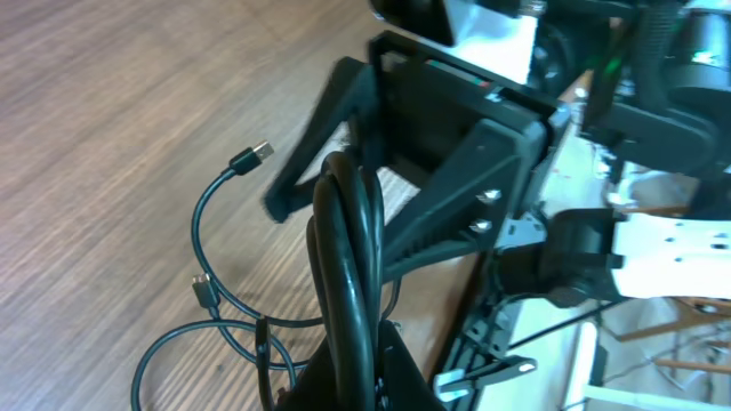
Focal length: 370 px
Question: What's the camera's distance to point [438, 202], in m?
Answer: about 0.133 metres

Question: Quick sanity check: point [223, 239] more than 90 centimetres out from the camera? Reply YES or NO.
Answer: NO

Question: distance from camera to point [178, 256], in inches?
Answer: about 12.8 inches

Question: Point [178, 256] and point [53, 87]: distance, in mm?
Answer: about 181 millimetres

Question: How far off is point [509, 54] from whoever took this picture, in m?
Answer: about 0.164 metres

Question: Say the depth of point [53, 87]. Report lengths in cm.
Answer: about 31.6 centimetres

